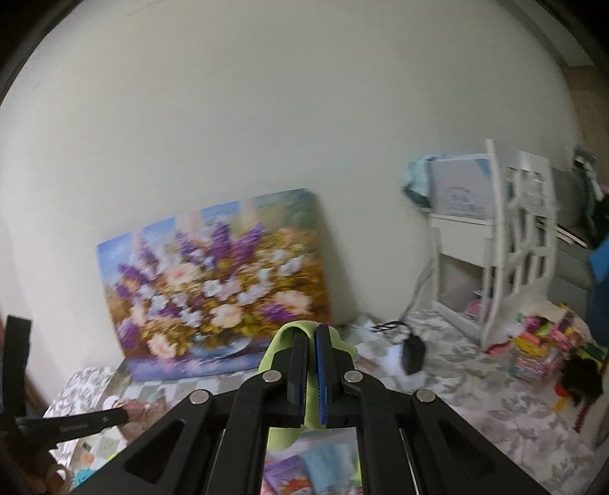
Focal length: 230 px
(1) From where this photo was taken, how far away is the charger at pixel 413,352?
[a] 252.5 cm
[b] 133.5 cm
[c] 37.3 cm
[d] 70.5 cm
Solution: c
(2) The surface at 277,329 or the surface at 488,398: which one is farther away from the camera?
[a] the surface at 488,398
[b] the surface at 277,329
Solution: b
(3) distance camera the surface at 346,258
[a] 36.9 cm
[b] 62.3 cm
Solution: b
